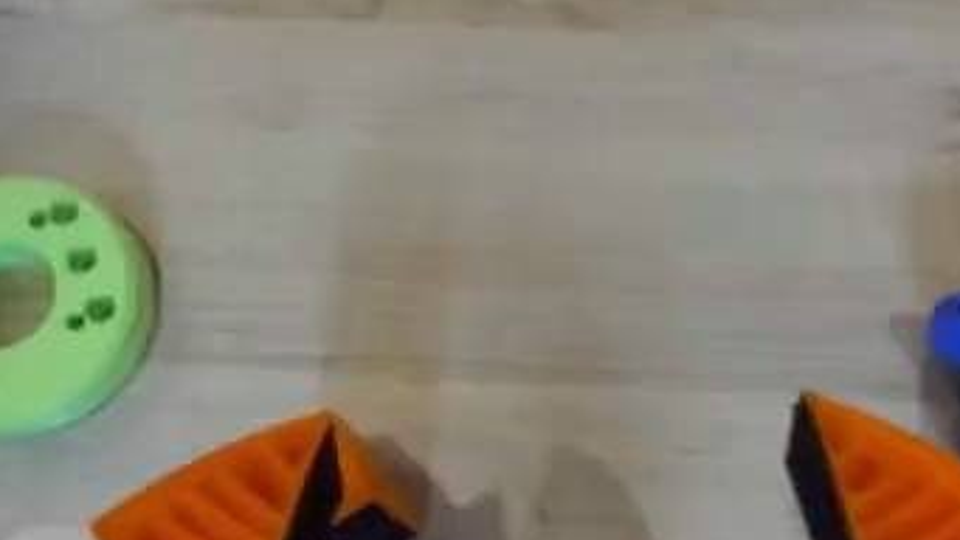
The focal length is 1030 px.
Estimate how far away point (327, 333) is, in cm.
34.9
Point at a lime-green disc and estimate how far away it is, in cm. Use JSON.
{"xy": [18, 220], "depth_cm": 34.2}
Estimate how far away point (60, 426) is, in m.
0.339
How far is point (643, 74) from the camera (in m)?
0.375
